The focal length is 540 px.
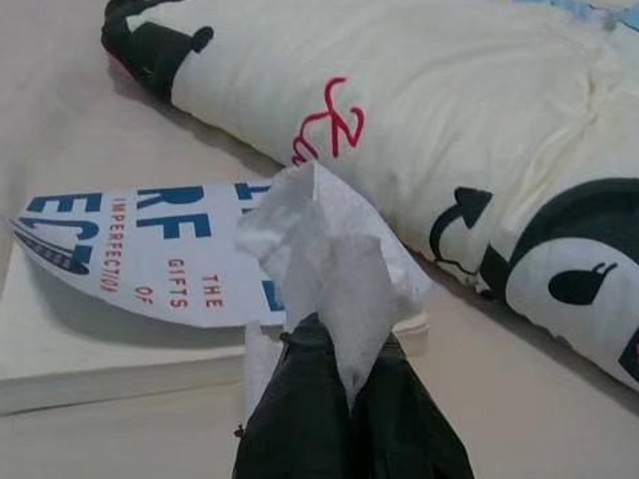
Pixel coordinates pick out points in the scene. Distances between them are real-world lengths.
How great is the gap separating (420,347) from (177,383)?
0.12 meters

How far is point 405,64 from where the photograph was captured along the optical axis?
12.80 inches

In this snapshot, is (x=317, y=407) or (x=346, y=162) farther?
(x=346, y=162)

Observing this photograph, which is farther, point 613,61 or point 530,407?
point 613,61

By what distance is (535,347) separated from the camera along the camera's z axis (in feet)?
0.88

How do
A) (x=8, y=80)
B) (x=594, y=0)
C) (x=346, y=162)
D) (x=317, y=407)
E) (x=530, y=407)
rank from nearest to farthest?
(x=317, y=407) → (x=530, y=407) → (x=346, y=162) → (x=8, y=80) → (x=594, y=0)

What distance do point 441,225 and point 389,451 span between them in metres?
0.23

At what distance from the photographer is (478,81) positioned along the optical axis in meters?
0.32

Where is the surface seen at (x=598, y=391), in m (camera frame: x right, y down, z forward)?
(0.128, 0.070, 0.254)

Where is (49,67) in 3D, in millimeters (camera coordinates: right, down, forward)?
(-245, -156, 478)

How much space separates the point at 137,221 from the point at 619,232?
24.0cm

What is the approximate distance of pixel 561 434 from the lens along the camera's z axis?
23.8 centimetres

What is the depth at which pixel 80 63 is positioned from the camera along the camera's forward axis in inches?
19.21

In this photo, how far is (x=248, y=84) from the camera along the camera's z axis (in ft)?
1.14

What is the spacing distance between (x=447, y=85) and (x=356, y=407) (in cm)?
27.4

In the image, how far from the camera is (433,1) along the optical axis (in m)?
0.38

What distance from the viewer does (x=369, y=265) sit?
0.08m

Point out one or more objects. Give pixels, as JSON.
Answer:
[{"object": "crumpled white tissue", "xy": [321, 250]}]
